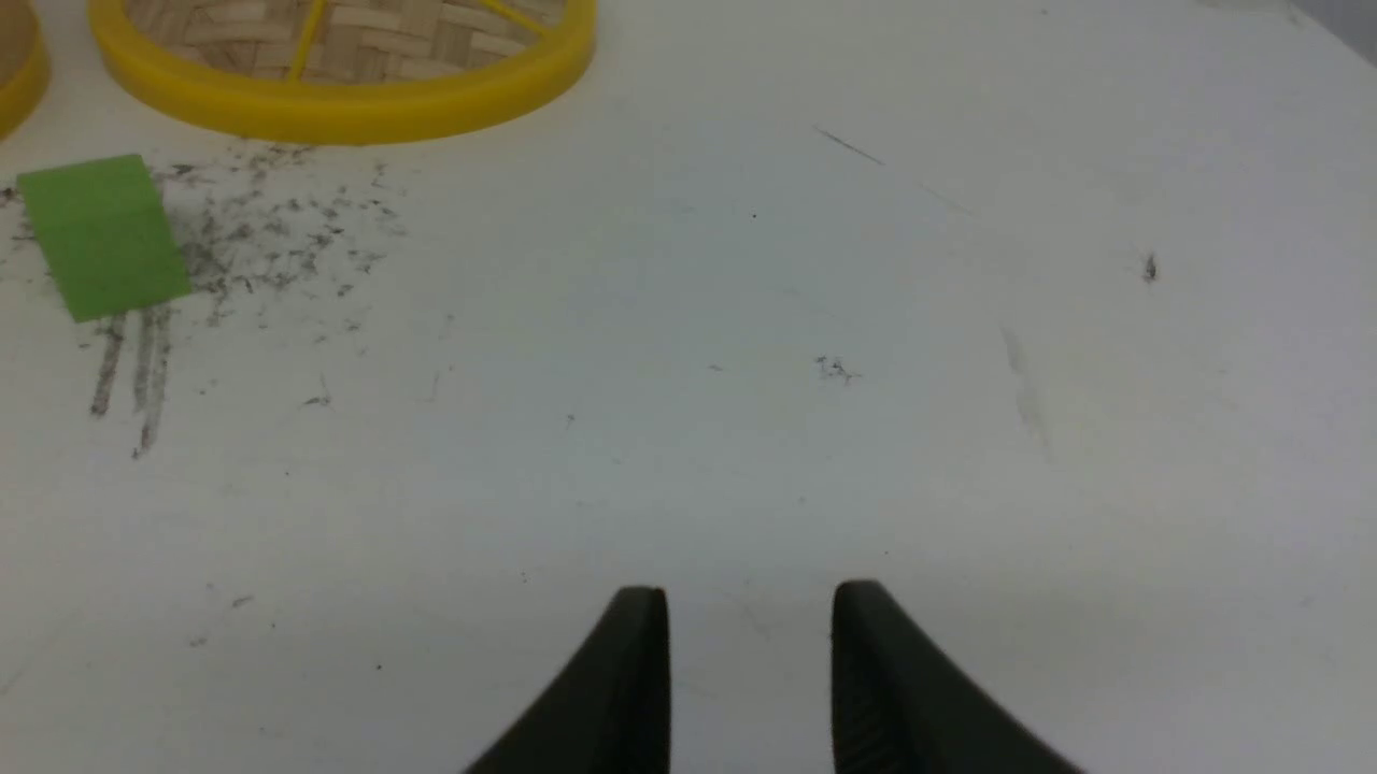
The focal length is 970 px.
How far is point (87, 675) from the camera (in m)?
0.219
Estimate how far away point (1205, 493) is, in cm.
29.1
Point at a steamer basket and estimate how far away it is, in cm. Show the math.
Pixel: (298, 71)
Opposite edges: (112, 72), (582, 72)
Size in pixels = 582 - 112 = 470 px
True size ≈ 18.9 cm
Distance from the camera = focal length * true size / size in pixels = 970 * 18.9 / 470 = 39.0 cm
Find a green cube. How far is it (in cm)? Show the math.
Pixel: (93, 200)
Opposite edges: (80, 163), (129, 310)
Size in pixels = sqrt((129 - 80)^2 + (310 - 163)^2) = 155 px
True size ≈ 4.6 cm
Distance from the camera = focal length * true size / size in pixels = 970 * 4.6 / 155 = 28.8 cm
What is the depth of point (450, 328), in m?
0.314
